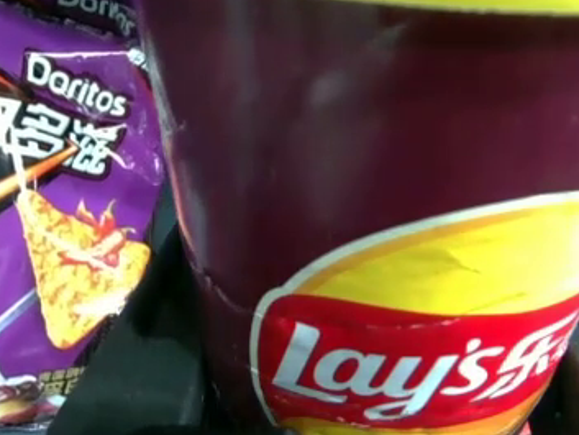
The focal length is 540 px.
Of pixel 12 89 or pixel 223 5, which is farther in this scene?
pixel 12 89

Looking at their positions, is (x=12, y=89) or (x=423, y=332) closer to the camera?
(x=423, y=332)

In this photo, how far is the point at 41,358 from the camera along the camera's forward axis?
0.275 meters

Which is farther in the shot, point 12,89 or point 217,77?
point 12,89

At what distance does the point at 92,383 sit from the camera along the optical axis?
3.12 inches

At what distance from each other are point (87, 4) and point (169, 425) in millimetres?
342

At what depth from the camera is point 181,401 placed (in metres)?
0.077

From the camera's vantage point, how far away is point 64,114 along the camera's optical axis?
28.0 centimetres

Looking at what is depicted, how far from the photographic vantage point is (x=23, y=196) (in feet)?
0.865

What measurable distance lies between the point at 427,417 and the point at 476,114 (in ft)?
0.145

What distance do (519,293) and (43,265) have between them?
25.4 centimetres

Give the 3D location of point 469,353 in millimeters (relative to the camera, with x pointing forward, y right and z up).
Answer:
(64, 22, -16)

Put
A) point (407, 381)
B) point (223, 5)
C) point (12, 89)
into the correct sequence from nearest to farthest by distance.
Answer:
1. point (223, 5)
2. point (407, 381)
3. point (12, 89)

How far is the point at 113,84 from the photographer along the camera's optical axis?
30.1 cm

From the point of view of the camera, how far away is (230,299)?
6.9 centimetres

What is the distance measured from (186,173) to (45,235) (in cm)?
23.1

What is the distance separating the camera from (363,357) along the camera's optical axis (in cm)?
6.5

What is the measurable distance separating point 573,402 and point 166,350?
6.1 cm

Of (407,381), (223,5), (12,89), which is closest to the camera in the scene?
(223,5)

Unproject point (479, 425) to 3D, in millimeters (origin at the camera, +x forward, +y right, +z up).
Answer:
(75, 27, -29)

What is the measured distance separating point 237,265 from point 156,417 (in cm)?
2.6

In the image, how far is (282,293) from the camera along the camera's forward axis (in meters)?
0.063

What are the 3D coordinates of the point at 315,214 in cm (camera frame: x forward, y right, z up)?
(5.5, 0.3, 0.0)
